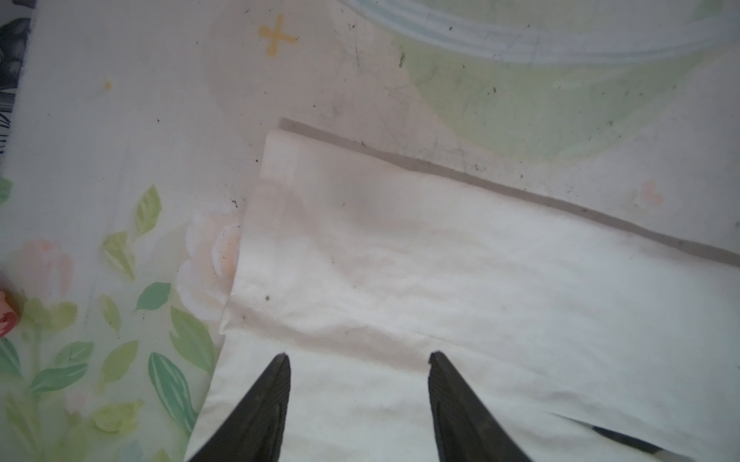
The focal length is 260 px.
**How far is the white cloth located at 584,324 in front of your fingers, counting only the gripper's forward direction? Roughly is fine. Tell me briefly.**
Approx. 2 inches.

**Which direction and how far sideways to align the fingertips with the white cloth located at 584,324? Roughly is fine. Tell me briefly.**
6 inches right, more or less.

